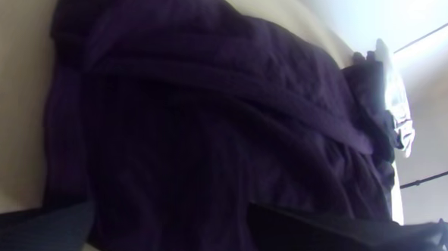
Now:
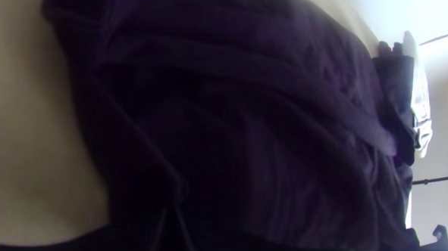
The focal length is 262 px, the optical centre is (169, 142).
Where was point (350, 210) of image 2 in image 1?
[320, 191]
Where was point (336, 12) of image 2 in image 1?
[302, 28]
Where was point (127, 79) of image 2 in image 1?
[118, 83]
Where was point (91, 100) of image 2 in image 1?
[92, 98]
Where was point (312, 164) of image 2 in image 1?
[275, 149]
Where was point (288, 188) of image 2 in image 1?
[253, 166]
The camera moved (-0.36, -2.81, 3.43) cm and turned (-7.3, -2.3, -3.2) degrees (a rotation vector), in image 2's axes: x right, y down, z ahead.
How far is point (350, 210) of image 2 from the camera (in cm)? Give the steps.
Match in image 1: (320, 191)
Lens distortion: too large to triangulate
Depth by eye ≈ 16.4 cm
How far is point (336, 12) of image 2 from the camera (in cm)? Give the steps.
Match in image 1: (302, 28)
Lens distortion: too large to triangulate
Depth by eye ≈ 32.7 cm
